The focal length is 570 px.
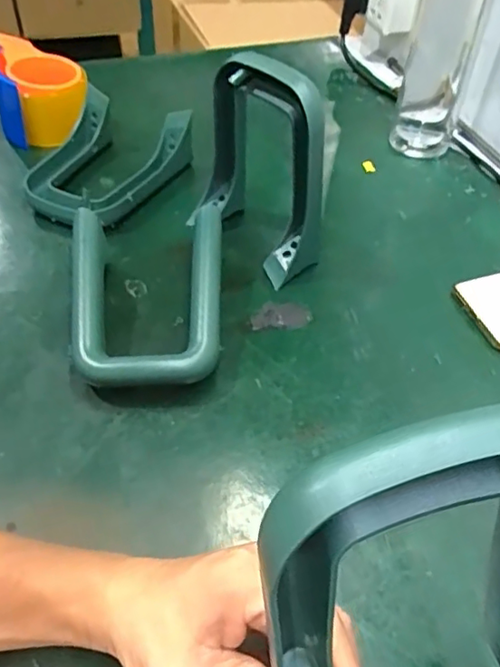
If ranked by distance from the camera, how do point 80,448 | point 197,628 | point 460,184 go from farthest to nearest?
point 460,184 > point 80,448 > point 197,628

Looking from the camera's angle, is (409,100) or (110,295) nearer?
(110,295)

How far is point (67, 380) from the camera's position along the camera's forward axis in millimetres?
424

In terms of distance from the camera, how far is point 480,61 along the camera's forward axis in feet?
2.039

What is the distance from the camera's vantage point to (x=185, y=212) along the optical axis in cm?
58.0

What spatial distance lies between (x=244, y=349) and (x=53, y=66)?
1.453 ft

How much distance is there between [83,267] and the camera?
1.490 ft

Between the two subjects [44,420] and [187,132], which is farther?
[187,132]

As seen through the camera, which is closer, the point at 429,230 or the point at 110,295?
the point at 110,295

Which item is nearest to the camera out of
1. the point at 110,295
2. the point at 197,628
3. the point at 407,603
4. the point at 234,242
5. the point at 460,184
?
the point at 197,628

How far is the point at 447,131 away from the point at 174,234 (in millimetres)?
340

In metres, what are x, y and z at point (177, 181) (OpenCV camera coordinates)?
(-0.077, -0.161, 0.611)

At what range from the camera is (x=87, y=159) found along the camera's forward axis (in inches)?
24.58

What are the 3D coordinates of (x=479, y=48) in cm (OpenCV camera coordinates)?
(23.9, -29.7, 61.0)

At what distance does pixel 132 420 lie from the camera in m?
0.403

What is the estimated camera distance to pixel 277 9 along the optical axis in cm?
105.6

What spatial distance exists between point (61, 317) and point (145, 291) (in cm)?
7.4

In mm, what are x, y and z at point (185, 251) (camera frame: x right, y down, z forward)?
(-61, -77, 535)

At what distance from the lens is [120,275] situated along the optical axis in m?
0.510

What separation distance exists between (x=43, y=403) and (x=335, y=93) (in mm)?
578

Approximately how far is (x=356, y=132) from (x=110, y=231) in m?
0.335

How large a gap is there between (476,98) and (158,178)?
370 millimetres

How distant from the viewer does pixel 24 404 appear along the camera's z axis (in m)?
0.415
